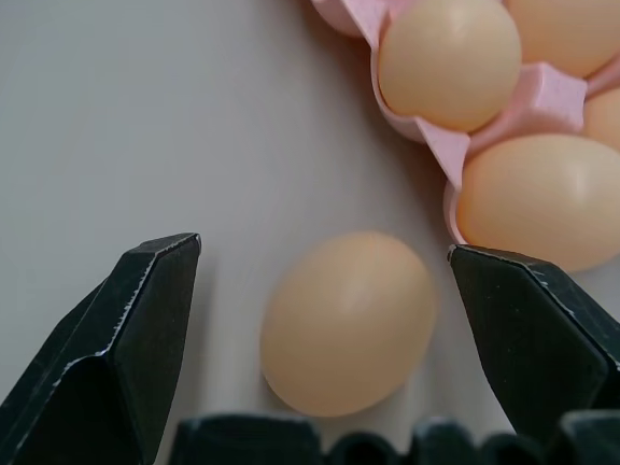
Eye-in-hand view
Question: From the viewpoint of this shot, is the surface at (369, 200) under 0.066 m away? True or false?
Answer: false

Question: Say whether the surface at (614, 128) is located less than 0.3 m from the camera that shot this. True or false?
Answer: true

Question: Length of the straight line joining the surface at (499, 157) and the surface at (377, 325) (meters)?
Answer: 0.060 m

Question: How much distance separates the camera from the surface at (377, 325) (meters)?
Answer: 0.095 m

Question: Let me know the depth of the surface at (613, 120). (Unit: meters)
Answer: 0.128 m

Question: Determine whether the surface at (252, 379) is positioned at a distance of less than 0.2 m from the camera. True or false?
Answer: true

